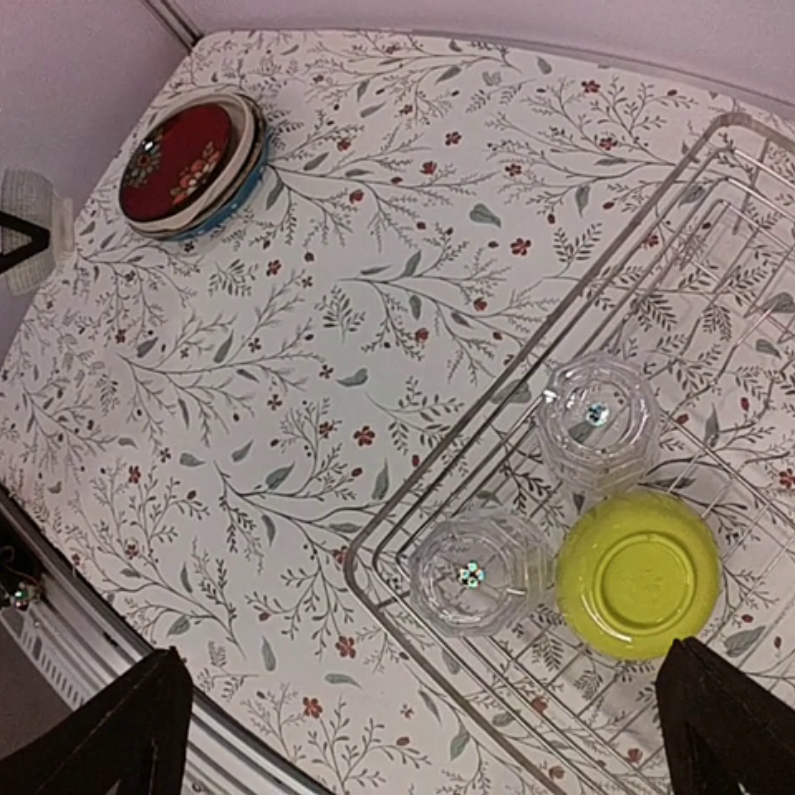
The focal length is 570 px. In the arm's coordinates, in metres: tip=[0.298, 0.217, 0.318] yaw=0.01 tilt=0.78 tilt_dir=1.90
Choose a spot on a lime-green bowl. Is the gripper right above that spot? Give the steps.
Lime-green bowl: pixel (636, 558)
Spot straight below the gripper: (550, 591)
Offset right in the picture ≈ 0.053 m
Offset up in the picture ≈ 0.016 m
Picture right, in the arm's axes = (cos(yaw), sin(yaw)) = (cos(0.01), sin(0.01)) = (1.000, 0.010)
Picture up, in the arm's axes = (-sin(yaw), cos(yaw)) = (-0.010, 1.000)
Move = offset right × picture right + offset up × picture up = 0.053 × (1.000, 0.010) + 0.016 × (-0.010, 1.000) = (0.053, 0.017) m
New position = tip + move = (0.298, 0.217) + (0.053, 0.017) = (0.351, 0.234) m
Distance to move = √(0.053² + 0.017²) = 0.056 m
Lined up (within 0.02 m)? 0.056 ≥ 0.02, so no
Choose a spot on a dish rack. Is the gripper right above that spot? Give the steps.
Dish rack: pixel (780, 322)
Spot straight below the gripper: (550, 591)
Offset right in the picture ≈ 0.194 m
Offset up in the picture ≈ 0.176 m
Picture right, in the arm's axes = (cos(yaw), sin(yaw)) = (cos(0.01), sin(0.01)) = (1.000, 0.010)
Picture up, in the arm's axes = (-sin(yaw), cos(yaw)) = (-0.010, 1.000)
Move = offset right × picture right + offset up × picture up = 0.194 × (1.000, 0.010) + 0.176 × (-0.010, 1.000) = (0.192, 0.178) m
New position = tip + move = (0.298, 0.217) + (0.192, 0.178) = (0.490, 0.395) m
Distance to move = √(0.192² + 0.178²) = 0.262 m
Lined up (within 0.02 m)? 0.262 ≥ 0.02, so no
